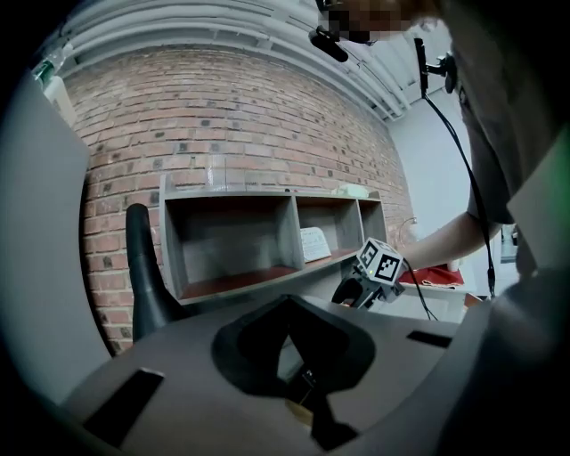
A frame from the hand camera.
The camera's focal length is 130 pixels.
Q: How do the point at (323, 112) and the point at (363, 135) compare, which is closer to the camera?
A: the point at (323, 112)
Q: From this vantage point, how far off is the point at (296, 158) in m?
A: 0.567 metres
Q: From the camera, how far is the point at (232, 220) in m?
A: 0.410 metres
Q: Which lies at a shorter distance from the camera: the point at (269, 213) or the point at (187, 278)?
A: the point at (187, 278)
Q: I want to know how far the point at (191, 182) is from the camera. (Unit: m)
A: 0.371 metres
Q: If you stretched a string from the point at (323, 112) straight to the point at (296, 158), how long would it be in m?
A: 0.544 metres
